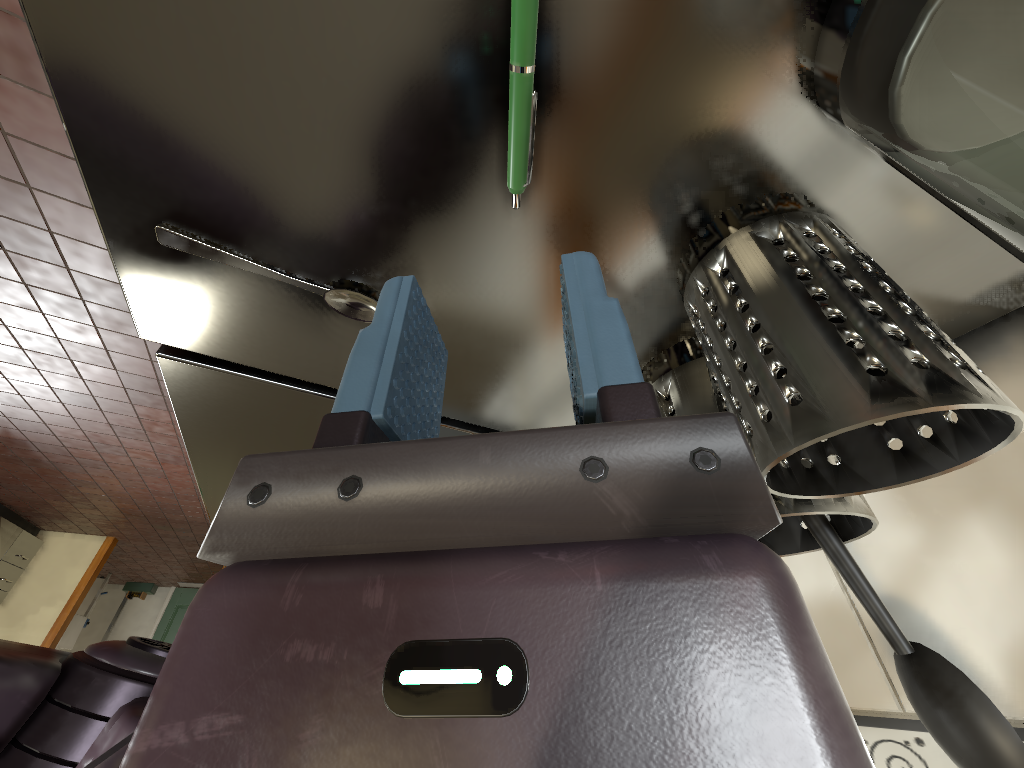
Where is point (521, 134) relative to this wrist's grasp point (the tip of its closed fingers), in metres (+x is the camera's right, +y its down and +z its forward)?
(0.009, -0.086, 0.039)

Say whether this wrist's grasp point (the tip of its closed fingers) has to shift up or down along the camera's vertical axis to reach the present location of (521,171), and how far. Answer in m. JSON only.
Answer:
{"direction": "up", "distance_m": 0.077}

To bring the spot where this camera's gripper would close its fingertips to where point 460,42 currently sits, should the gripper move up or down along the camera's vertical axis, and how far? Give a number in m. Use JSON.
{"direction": "up", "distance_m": 0.111}

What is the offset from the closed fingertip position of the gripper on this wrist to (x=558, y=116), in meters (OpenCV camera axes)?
(0.026, -0.096, 0.042)

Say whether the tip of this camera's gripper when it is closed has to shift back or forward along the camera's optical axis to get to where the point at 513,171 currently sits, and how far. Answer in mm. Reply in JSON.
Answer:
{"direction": "forward", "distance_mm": 52}

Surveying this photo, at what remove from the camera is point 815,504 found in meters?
0.225

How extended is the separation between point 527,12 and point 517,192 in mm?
65

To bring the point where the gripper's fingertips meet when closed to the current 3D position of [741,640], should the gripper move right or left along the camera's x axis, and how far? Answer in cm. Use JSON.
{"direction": "right", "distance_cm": 3.3}

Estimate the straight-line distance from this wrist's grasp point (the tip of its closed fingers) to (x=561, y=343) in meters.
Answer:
0.168

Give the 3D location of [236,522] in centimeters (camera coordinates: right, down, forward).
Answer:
(-4.9, 2.5, 6.7)

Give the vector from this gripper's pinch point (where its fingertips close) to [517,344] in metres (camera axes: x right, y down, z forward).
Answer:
(0.009, -0.005, 0.163)

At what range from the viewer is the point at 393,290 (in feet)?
0.365

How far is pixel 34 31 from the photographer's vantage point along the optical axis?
0.146m

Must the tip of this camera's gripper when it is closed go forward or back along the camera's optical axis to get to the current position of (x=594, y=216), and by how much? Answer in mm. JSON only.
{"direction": "forward", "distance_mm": 80}

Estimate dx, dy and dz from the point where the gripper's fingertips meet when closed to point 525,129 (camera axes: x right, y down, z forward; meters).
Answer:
(0.011, -0.088, 0.038)

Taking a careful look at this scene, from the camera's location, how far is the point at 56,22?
0.474ft

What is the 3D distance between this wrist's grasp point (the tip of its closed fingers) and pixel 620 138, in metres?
0.118

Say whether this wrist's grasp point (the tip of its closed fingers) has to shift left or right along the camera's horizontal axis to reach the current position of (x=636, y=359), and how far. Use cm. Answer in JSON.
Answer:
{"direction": "right", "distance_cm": 3.3}
